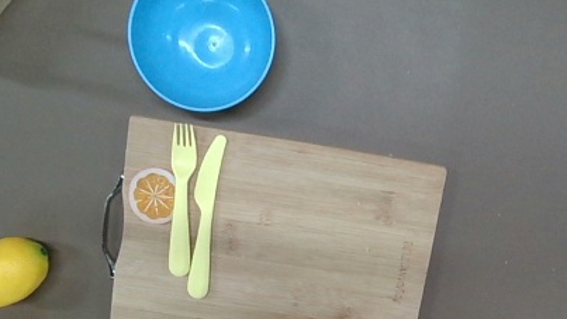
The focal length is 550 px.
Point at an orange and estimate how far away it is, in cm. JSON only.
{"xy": [151, 196], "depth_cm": 56.3}
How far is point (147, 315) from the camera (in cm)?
58.8
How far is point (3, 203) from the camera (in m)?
0.577
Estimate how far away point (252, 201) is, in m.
0.569
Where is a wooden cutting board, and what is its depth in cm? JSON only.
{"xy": [322, 238], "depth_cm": 57.8}
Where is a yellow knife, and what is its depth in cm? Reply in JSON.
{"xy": [207, 184], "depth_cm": 56.1}
